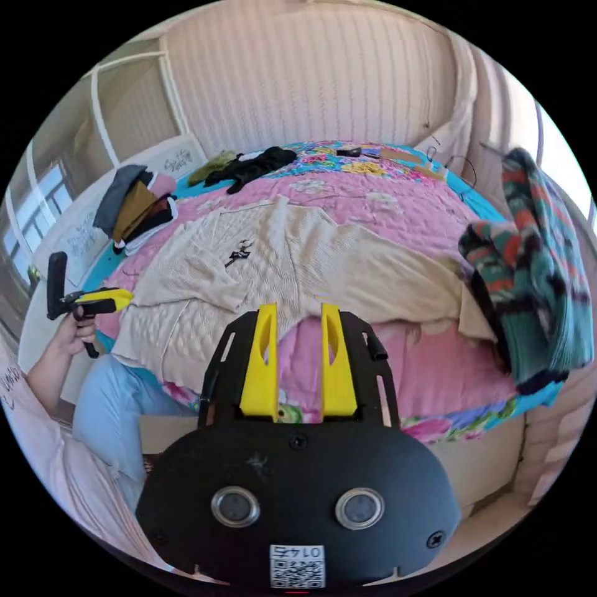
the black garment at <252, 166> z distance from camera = 72.4 centimetres
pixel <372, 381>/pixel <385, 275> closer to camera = pixel <372, 381>
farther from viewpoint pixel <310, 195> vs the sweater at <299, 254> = pixel <310, 195>
